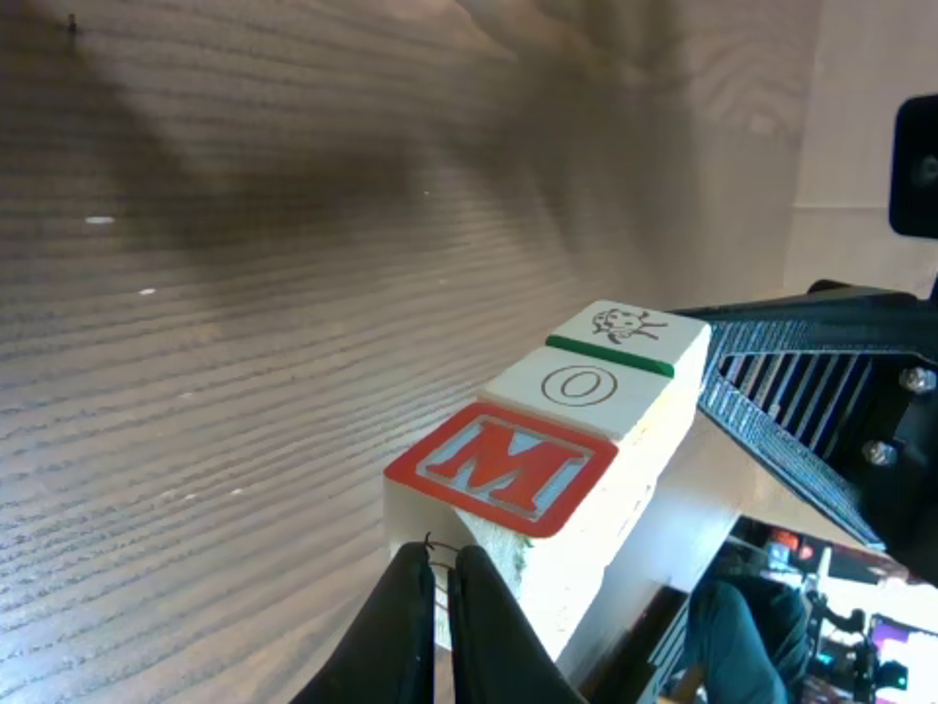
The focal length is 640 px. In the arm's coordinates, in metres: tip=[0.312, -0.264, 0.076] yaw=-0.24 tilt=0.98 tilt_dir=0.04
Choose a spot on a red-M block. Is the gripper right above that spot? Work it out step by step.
Red-M block: at (499, 470)
Spot straight below the gripper: (131, 450)
Offset right in the image ≈ 0.014 m
Offset up in the image ≈ 0.014 m (measured in the arm's xy plane; from this camera angle, the point appears below the landing spot)
Image right, in the arm's axes = (cos(yaw), sin(yaw)) = (cos(-0.24), sin(-0.24)) = (0.971, -0.238)
Image up, in the arm's axes = (-sin(yaw), cos(yaw)) = (0.238, 0.971)
Move = offset right * image right + offset up * image up = 0.014 * (0.971, -0.238) + 0.014 * (0.238, 0.971) = (0.017, 0.010) m
New position = tip + move = (0.312, -0.264) + (0.017, 0.010) = (0.329, -0.254) m
Length of the move = sqrt(0.017^2 + 0.010^2) = 0.01972 m
Lined up (within 0.02 m)? 0.01972 < 0.02, so yes
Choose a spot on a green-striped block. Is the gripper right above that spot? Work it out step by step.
Green-striped block: at (626, 331)
Spot straight below the gripper: (131, 450)
Offset right in the image ≈ 0.071 m
Offset up in the image ≈ 0.028 m
Image right, in the arm's axes = (cos(yaw), sin(yaw)) = (cos(-0.24), sin(-0.24)) = (0.971, -0.238)
Image up, in the arm's axes = (-sin(yaw), cos(yaw)) = (0.238, 0.971)
Move = offset right * image right + offset up * image up = 0.071 * (0.971, -0.238) + 0.028 * (0.238, 0.971) = (0.076, 0.010) m
New position = tip + move = (0.312, -0.264) + (0.076, 0.010) = (0.388, -0.254) m
Length of the move = sqrt(0.076^2 + 0.010^2) = 0.077 m
Lined up (within 0.02 m)? 0.077 >= 0.02, so no
